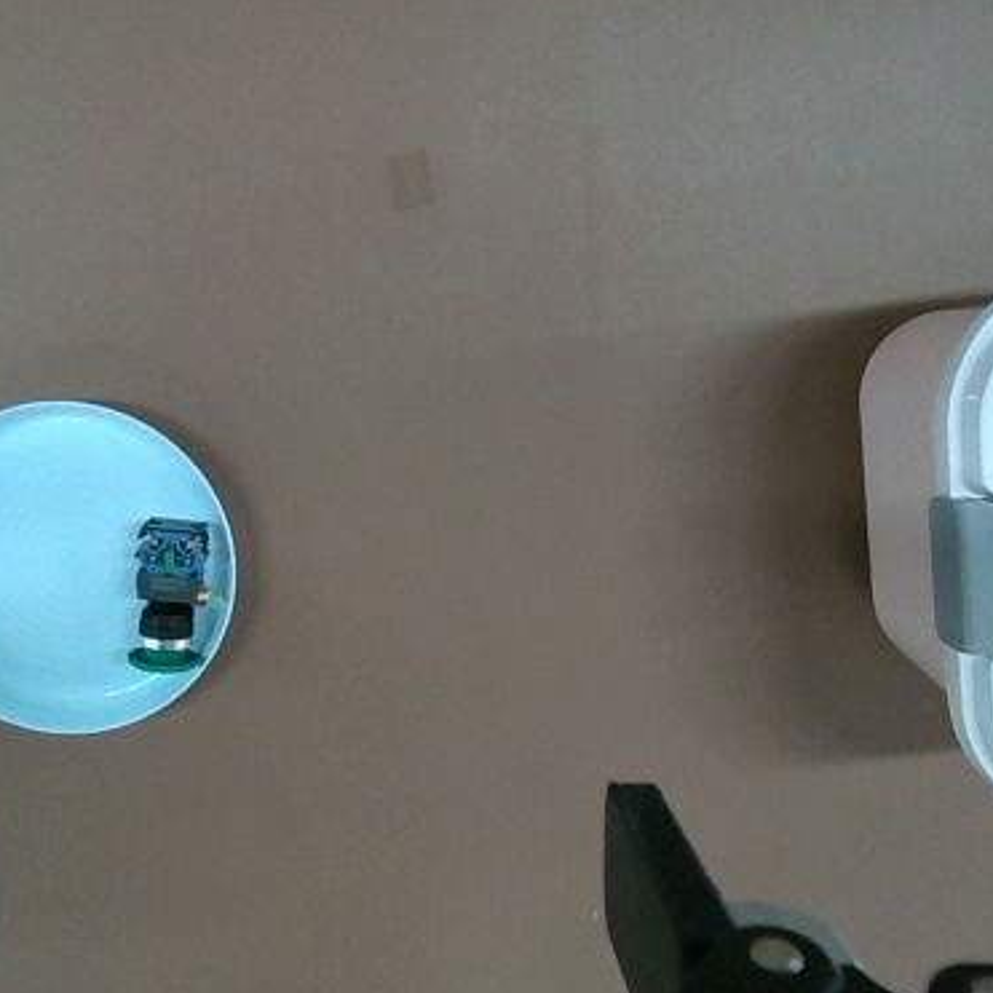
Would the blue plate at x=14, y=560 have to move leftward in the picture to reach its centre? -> No.
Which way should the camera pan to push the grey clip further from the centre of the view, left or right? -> Left.
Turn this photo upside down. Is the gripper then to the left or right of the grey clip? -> Right.
